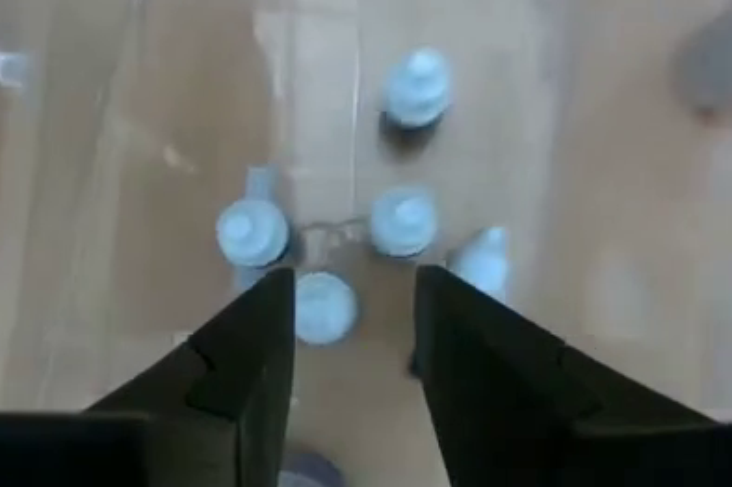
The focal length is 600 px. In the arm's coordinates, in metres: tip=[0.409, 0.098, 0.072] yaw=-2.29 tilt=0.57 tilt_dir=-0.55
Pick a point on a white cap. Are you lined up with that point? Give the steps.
White cap: at (320, 311)
Going straight down, the gripper lands at: (364, 299)
Gap right in the image: about -0.010 m
Gap up in the image: about -0.004 m
Image right, in the arm's axes = (cos(yaw), sin(yaw)) = (cos(-2.29), sin(-2.29)) = (-0.659, -0.752)
Image up, in the arm's axes = (-sin(yaw), cos(yaw)) = (0.752, -0.659)
Move = gap right * image right + gap up * image up = -0.010 * (-0.659, -0.752) + (-0.004) * (0.752, -0.659) = (0.004, 0.010) m
New position = tip + move = (0.409, 0.098) + (0.004, 0.010) = (0.413, 0.108) m
Length of the move = sqrt(0.004^2 + 0.010^2) = 0.011 m
Lined up (within 0.02 m)? 0.011 < 0.02, so yes
